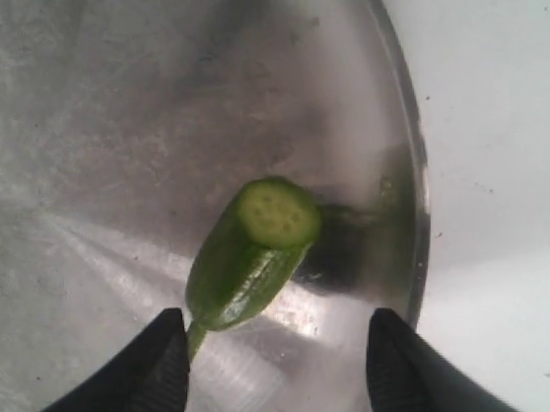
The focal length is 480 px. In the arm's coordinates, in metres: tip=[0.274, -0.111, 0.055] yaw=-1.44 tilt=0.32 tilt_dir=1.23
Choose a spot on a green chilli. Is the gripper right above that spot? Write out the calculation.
Green chilli: pixel (254, 251)
Spot straight below the gripper: (306, 296)
Gap right in the image: about -0.012 m
Gap up in the image: about 0.018 m
Image right, in the arm's axes = (cos(yaw), sin(yaw)) = (cos(-1.44), sin(-1.44)) = (0.130, -0.991)
Image up, in the arm's axes = (-sin(yaw), cos(yaw)) = (0.991, 0.130)
Move = gap right * image right + gap up * image up = -0.012 * (0.130, -0.991) + 0.018 * (0.991, 0.130) = (0.016, 0.014) m
Target = tip + move = (0.274, -0.111) + (0.016, 0.014) = (0.290, -0.097) m
Length of the move = sqrt(0.016^2 + 0.014^2) = 0.021 m
Lined up (within 0.02 m)? 0.021 >= 0.02, so no
